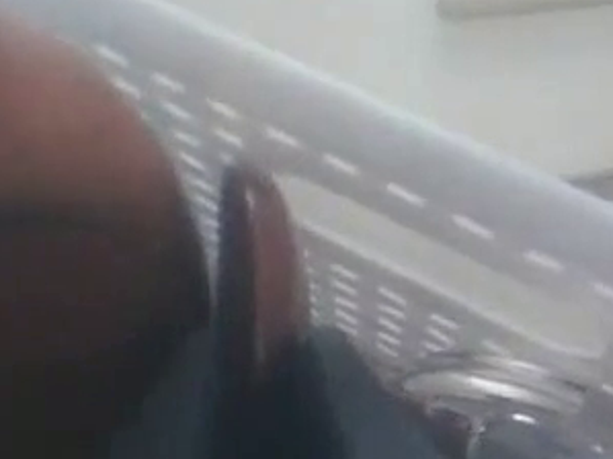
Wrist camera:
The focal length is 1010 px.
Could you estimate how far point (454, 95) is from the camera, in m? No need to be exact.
0.25 m
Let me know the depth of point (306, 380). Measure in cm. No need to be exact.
10 cm
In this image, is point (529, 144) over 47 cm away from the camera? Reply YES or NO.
NO
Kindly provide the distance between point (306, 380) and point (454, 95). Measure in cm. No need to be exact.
16 cm
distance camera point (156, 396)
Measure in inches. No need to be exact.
4 in
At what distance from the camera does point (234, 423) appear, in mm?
95 mm
